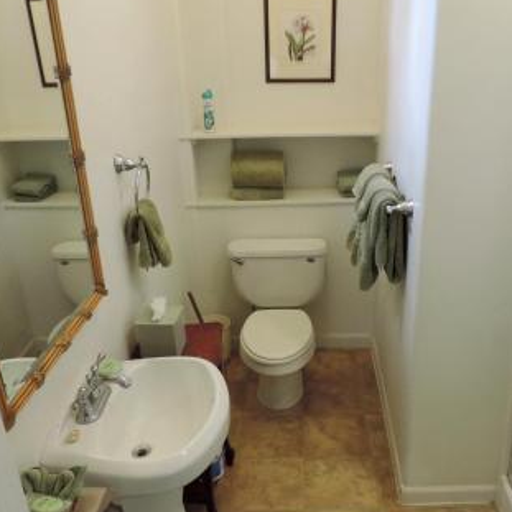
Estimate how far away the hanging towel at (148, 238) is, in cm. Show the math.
Endpoints: (138, 198), (161, 267)
True size ~ 25.4 cm
Size in pixels = sqrt((161 - 138)**2 + (267 - 198)**2) = 73 px
Focal length ~ 560 px
Depth = focal length * true size / size in pixels = 560 * 25.4 / 73 = 194.8 cm
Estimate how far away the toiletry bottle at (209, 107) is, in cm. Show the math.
Endpoints: (207, 89), (210, 131)
True size ~ 20.3 cm
Size in pixels = sqrt((210 - 207)**2 + (131 - 89)**2) = 42 px
Depth = focal length * true size / size in pixels = 560 * 20.3 / 42 = 270.7 cm
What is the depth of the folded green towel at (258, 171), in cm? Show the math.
Endpoints: (230, 168), (286, 168)
True size ~ 27.7 cm
Size in pixels = 286 - 230 = 56 px
Depth = focal length * true size / size in pixels = 560 * 27.7 / 56 = 277.0 cm
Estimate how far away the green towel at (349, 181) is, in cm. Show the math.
Endpoints: (349, 167), (349, 196)
True size ~ 14.9 cm
Size in pixels = 196 - 167 = 29 px
Depth = focal length * true size / size in pixels = 560 * 14.9 / 29 = 287.7 cm
